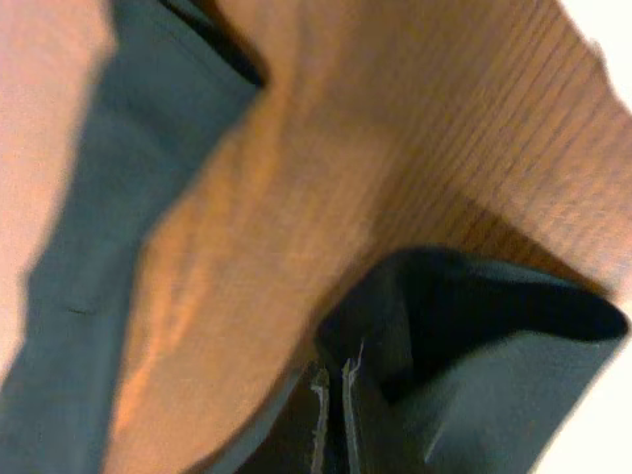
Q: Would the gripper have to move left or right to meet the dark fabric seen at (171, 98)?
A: Confirmed: left.
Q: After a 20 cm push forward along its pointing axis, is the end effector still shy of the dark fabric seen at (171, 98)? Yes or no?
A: No.
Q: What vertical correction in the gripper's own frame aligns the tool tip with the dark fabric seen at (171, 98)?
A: Go 4.6 cm up.
